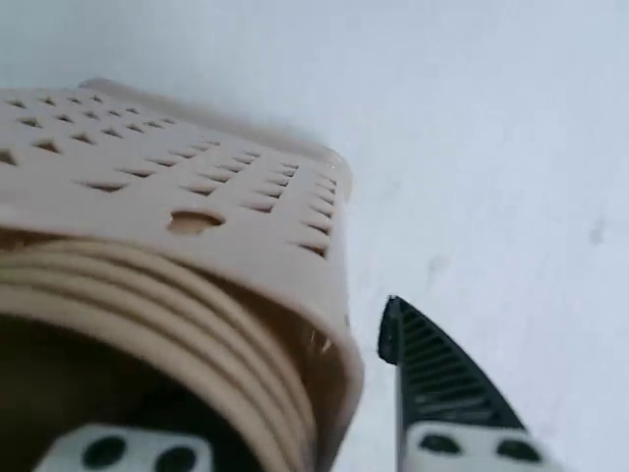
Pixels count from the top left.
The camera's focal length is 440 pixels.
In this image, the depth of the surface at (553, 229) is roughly 0.244m.
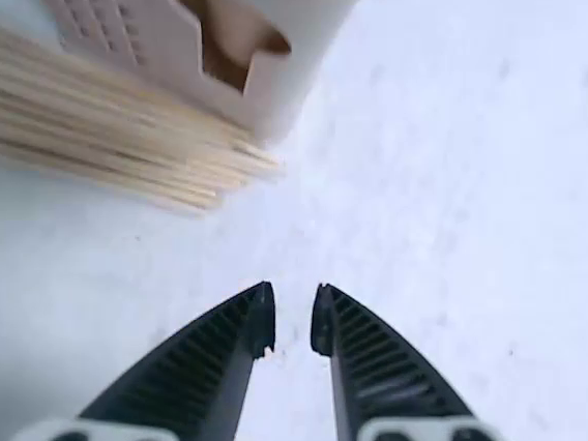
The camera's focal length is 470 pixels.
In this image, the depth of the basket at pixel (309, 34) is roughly 0.153m.
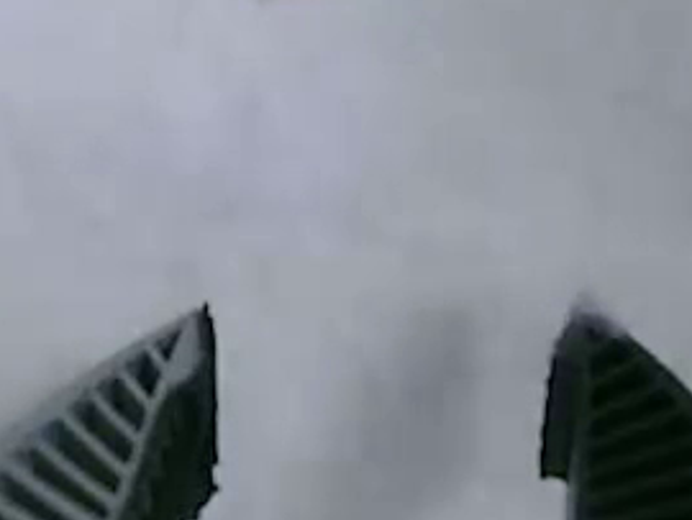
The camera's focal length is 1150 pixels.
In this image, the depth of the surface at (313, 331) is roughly 0.143m.
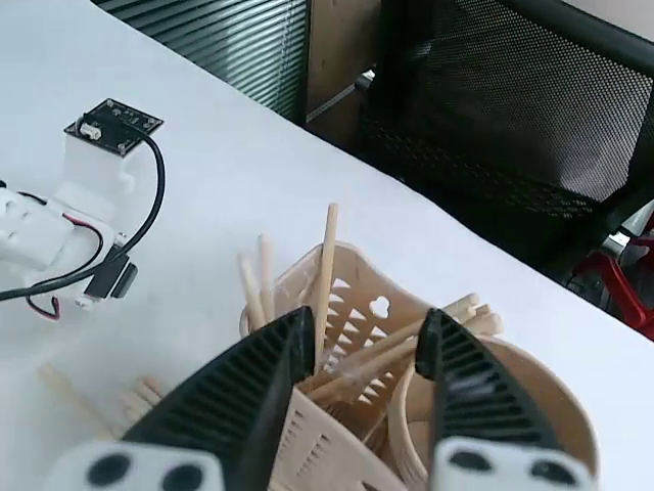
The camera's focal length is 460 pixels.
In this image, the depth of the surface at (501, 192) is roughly 0.723m.
